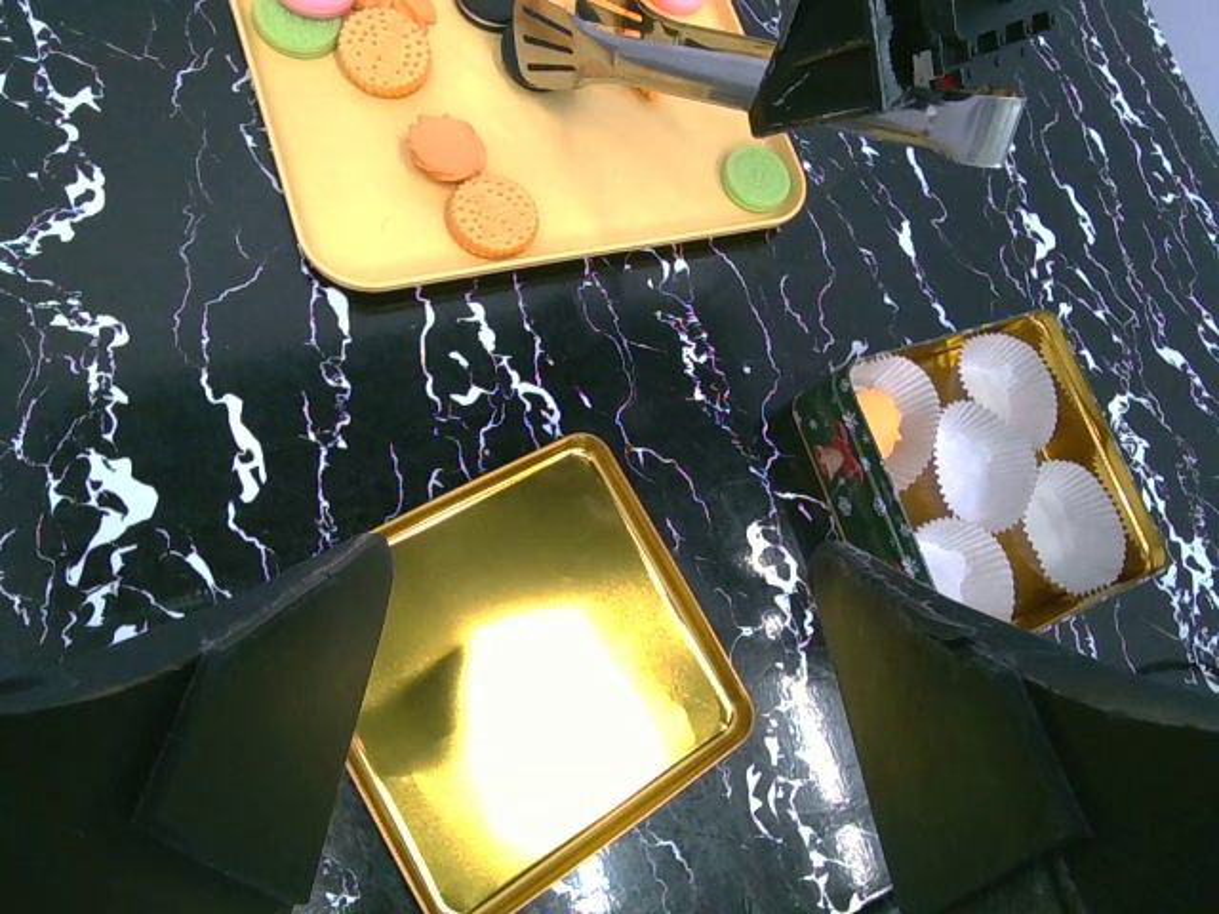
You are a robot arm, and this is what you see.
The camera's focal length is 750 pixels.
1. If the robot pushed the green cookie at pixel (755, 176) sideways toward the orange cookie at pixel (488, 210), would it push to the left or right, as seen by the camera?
left
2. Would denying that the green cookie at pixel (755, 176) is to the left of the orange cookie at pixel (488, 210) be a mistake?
no
